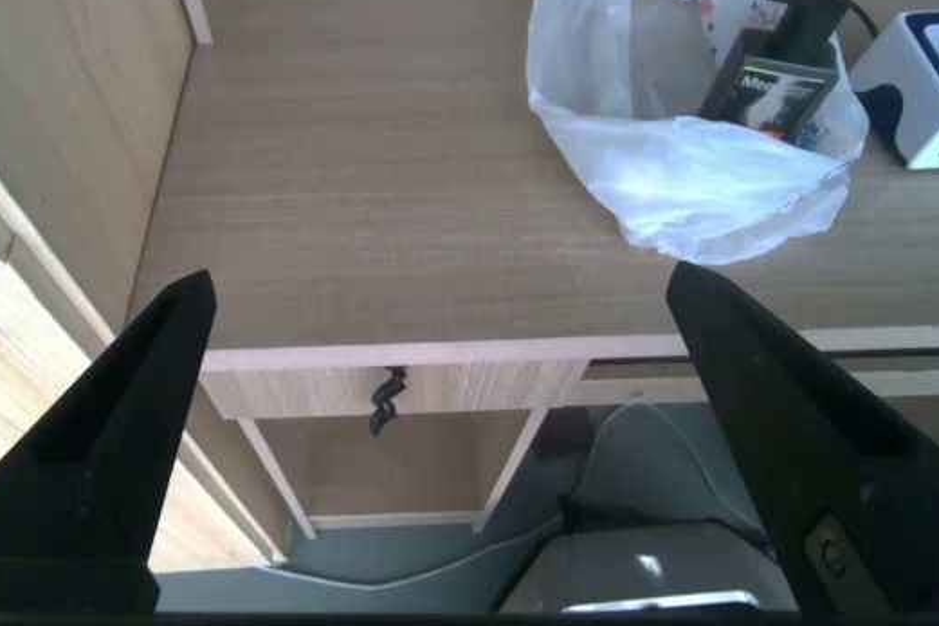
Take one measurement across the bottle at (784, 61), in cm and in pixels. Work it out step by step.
Real span: about 6.6 cm
Opposite edges: (737, 36), (831, 86)
Span in pixels = sqrt((831 - 737)^2 + (86 - 36)^2) = 106 px
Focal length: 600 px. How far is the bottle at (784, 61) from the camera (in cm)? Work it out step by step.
Depth = focal length * real span / span in pixels = 600 * 6.6 / 106 = 37.4 cm
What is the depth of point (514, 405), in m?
0.51
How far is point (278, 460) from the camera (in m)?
0.68
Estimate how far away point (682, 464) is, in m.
1.06
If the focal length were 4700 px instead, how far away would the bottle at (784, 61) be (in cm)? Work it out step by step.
Depth = focal length * real span / span in pixels = 4700 * 6.6 / 106 = 292.6 cm
